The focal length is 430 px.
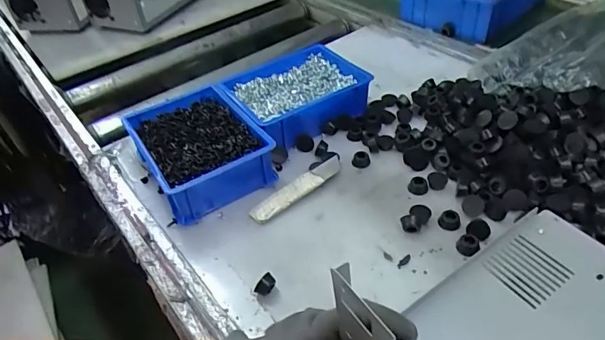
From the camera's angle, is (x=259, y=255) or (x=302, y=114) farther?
(x=302, y=114)

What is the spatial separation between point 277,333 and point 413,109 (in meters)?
0.42

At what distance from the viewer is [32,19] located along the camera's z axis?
922 mm

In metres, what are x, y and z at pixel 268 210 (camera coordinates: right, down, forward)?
(-0.041, 0.050, 0.531)

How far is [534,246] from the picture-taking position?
436 mm

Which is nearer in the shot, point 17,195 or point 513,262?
point 513,262

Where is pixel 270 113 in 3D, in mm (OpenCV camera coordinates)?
(-46, -81, 614)

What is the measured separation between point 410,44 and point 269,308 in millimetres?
613

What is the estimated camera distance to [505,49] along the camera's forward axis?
652 millimetres

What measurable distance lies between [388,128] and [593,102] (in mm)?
262

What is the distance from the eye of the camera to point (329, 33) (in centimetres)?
97.3

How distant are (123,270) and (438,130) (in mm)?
1194

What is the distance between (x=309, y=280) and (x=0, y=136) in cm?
98.0

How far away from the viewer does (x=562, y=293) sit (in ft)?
1.30

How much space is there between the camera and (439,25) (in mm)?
877

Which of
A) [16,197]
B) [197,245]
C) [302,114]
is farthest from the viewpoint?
[16,197]

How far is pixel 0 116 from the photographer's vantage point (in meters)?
1.03

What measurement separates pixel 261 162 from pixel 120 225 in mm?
192

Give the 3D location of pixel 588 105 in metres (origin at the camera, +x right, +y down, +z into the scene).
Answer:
(0.371, -0.084, 0.560)

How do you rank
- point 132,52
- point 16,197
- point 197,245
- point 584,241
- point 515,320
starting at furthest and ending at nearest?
point 16,197, point 132,52, point 197,245, point 584,241, point 515,320

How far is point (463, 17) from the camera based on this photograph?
0.83 m

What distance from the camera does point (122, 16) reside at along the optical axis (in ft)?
2.93
